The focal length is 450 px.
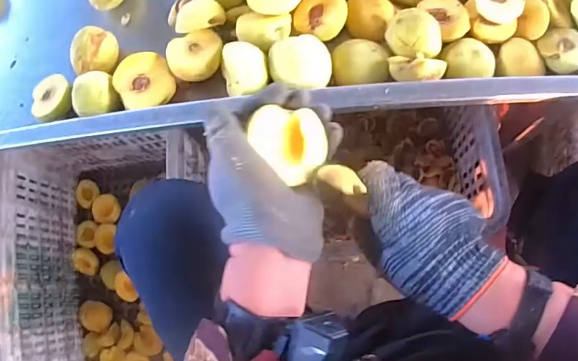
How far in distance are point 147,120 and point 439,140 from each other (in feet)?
1.726

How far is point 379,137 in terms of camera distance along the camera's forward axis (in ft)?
2.700

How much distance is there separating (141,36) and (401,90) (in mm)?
327

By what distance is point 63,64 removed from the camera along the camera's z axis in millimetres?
533

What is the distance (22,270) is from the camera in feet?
2.225

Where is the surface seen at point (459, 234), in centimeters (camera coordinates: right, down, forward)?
(12.7, 4.1, 31.8)

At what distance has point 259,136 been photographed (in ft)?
1.067

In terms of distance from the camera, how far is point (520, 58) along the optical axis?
0.417 meters

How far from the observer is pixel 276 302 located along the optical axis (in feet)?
1.000

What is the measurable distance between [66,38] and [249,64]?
29.4cm

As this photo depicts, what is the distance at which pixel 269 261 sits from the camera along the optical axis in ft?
0.979

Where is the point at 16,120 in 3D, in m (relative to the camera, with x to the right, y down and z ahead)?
(-0.368, -0.079, 0.522)

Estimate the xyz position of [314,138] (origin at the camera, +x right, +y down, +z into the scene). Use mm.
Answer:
(19, -32, 340)

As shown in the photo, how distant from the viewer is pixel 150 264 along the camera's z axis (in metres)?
0.402

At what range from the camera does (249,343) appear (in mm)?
295
